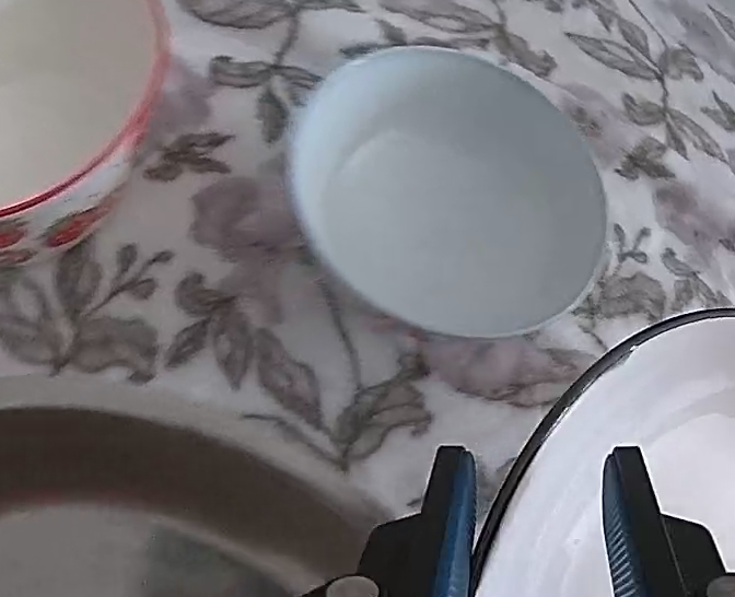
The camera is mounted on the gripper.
Input: How far is the spot at pixel x=56, y=548 from the spot at pixel x=441, y=133? Give it in metres.
Output: About 0.196 metres apart.
Input: i need the depth for the spot at pixel x=505, y=294
Give it in metres.
Output: I'd say 0.236 metres.
Input: how far apart the spot at pixel x=505, y=294 and the spot at pixel x=385, y=153
Give it in metres.
Output: approx 0.069 metres
Input: Could you estimate how far the spot at pixel x=168, y=526 is from the camera? Give it in metres.
Output: Roughly 0.177 metres.
Input: How far back from the lens is the spot at pixel x=56, y=548? Give it in metres.
Output: It's about 0.167 metres away.
